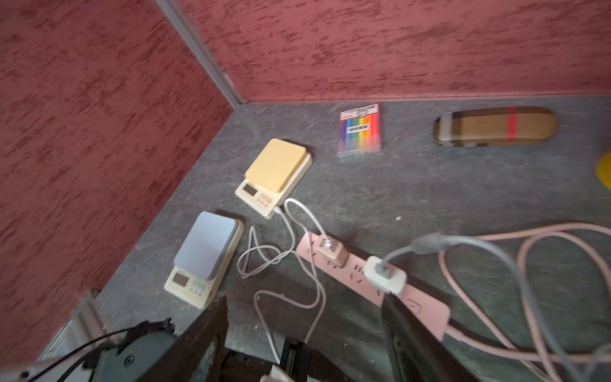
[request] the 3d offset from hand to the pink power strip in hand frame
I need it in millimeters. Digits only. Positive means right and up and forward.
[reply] 161, -162, 117
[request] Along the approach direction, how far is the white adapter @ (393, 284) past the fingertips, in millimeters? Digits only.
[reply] 113
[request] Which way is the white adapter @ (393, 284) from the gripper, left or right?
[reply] right
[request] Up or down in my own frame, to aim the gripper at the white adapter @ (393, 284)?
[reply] down
